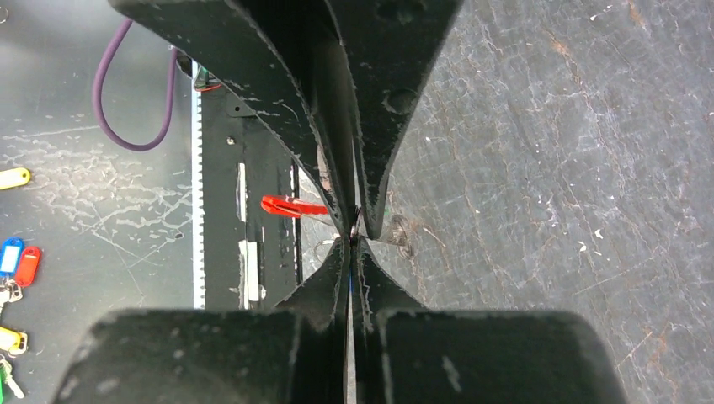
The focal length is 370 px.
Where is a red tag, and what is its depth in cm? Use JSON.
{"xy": [28, 264], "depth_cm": 44.5}
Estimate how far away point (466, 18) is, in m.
0.456
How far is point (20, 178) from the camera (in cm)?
45.7
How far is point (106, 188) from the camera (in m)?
0.455
